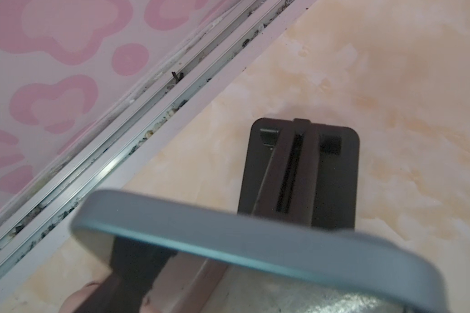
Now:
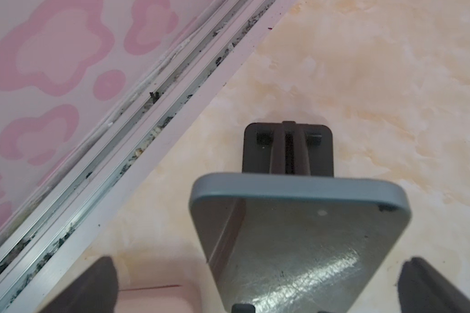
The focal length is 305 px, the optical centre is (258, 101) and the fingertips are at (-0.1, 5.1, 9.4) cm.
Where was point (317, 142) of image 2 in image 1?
[335, 151]
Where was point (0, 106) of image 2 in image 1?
[8, 68]
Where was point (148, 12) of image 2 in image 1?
out of view
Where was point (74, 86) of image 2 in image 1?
[90, 57]
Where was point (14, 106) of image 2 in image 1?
[24, 70]
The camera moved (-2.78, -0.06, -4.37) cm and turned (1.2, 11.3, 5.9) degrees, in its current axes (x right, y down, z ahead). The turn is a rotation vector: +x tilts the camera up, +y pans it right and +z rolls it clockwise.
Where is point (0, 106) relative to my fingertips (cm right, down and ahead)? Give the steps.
Same point in image 1: (8, 68)
Lens distortion: small
With the camera's turn undone = (8, 68) rotated by (-1.2, -11.3, -5.9) degrees = (-116, 103)
Disparity in x = -116 − 0 = -116 px
Pixels from centre = -116 − 258 = -374 px
Depth = (focal length × move right − pixels from centre × move ahead) ÷ disparity = (305 × (-2.78) − (-374) × (-4.37)) ÷ (-116) = (-847.9 − 1634.38) ÷ (-116) = -2482.28 ÷ (-116) = 21.4 cm
Right of the camera = (x − centre x) × depth ÷ focal length = (0 − 258) × 21.4 ÷ 305 = -18.1 cm
Down from the camera = (y − centre y) × depth ÷ focal length = (106 − 101) × 21.4 ÷ 305 = 0.4 cm
From the fingertips = (right, down, depth) − fingertips = (-18.1, 0.4, 21.4) − (-0.1, 5.1, 9.4) = (-18.0, -4.7, 12.0) cm
Would the fingertips close on that exact spot? no
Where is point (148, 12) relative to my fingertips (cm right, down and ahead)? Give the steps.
Same point in image 1: out of view, so can't triangulate
Estimated depth ≈ 27.6 cm
Right of the camera ≈ -9.9 cm
Down from the camera ≈ -7.5 cm
From the fingertips = (right, down, depth) − fingertips = (-9.9, -7.5, 27.6) − (-0.1, 5.1, 9.4) = (-9.8, -12.6, 18.2) cm
Would the fingertips close on that exact spot? no
